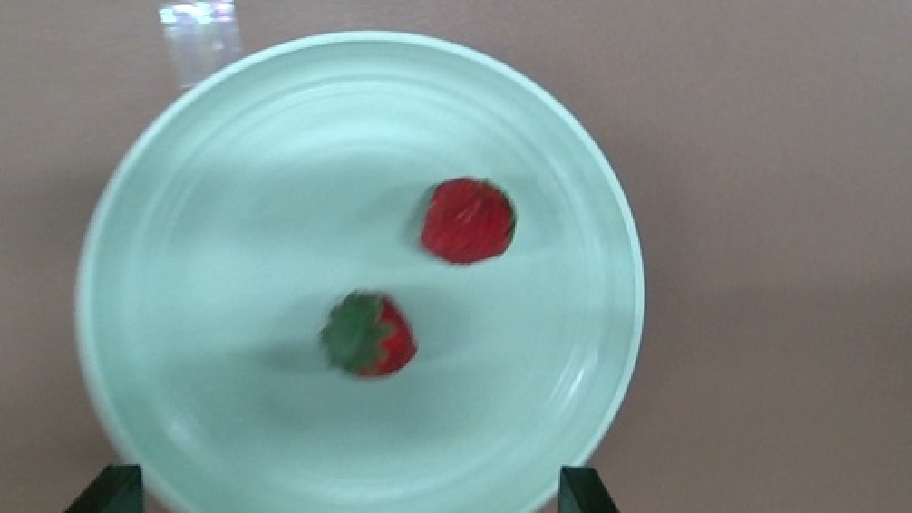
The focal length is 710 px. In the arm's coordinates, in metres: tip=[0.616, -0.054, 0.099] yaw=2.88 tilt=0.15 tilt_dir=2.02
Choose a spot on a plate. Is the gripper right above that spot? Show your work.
Plate: pixel (176, 481)
Spot straight below the gripper: (343, 349)
Error right in the image ≈ -0.062 m
Error up in the image ≈ -0.048 m
Image right, in the arm's axes = (cos(yaw), sin(yaw)) = (cos(2.88), sin(2.88)) = (-0.966, 0.259)
Image up, in the arm's axes = (-sin(yaw), cos(yaw)) = (-0.259, -0.966)
Move = error right · image right + error up · image up = -0.062 · (-0.966, 0.259) + (-0.048) · (-0.259, -0.966) = (0.072, 0.030) m
New position = tip + move = (0.616, -0.054) + (0.072, 0.030) = (0.688, -0.024) m
Distance to move = √(0.072² + 0.030²) = 0.078 m
Lined up (within 0.02 m)? 0.078 ≥ 0.02, so no
